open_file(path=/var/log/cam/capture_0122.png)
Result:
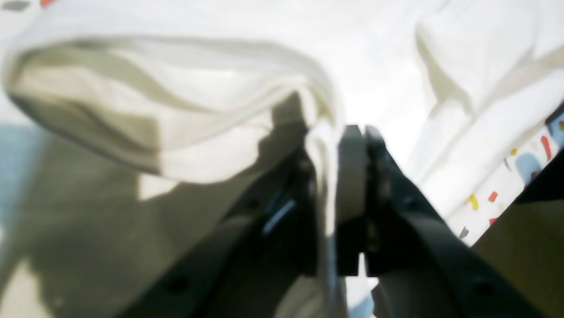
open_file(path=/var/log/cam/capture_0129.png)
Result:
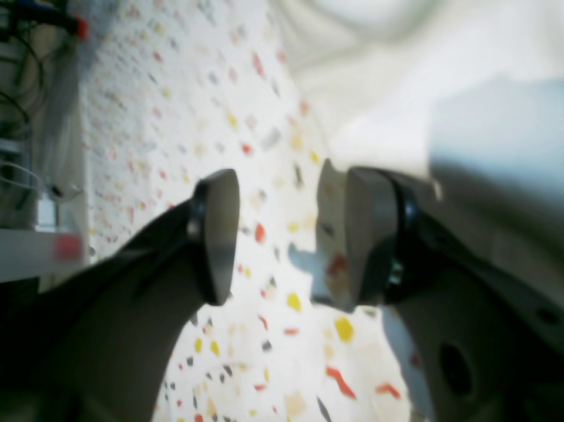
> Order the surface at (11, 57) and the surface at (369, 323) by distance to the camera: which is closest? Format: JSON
{"value": "surface at (369, 323)"}
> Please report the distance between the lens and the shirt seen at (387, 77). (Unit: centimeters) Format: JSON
{"value_cm": 15}
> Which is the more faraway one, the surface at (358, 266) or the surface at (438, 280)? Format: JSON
{"value": "surface at (358, 266)"}
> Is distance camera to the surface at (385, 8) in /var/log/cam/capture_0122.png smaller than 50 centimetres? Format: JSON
{"value": true}
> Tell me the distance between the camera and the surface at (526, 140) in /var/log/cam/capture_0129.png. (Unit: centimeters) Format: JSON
{"value_cm": 11}
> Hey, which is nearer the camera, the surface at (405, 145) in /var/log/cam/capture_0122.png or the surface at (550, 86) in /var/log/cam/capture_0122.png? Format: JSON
{"value": "surface at (405, 145) in /var/log/cam/capture_0122.png"}
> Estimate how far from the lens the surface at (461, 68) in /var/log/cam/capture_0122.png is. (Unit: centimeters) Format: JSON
{"value_cm": 22}
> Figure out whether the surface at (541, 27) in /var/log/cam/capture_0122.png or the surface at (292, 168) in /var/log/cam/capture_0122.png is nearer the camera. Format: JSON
{"value": "surface at (292, 168) in /var/log/cam/capture_0122.png"}
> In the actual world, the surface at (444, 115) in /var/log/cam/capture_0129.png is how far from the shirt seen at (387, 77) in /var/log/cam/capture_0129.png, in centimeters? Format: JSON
{"value_cm": 4}
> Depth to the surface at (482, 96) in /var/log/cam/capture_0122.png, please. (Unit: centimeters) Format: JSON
{"value_cm": 22}
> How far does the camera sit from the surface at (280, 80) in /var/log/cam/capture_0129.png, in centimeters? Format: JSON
{"value_cm": 20}
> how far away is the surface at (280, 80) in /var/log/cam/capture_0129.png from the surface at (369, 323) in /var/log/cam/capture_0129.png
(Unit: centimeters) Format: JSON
{"value_cm": 15}
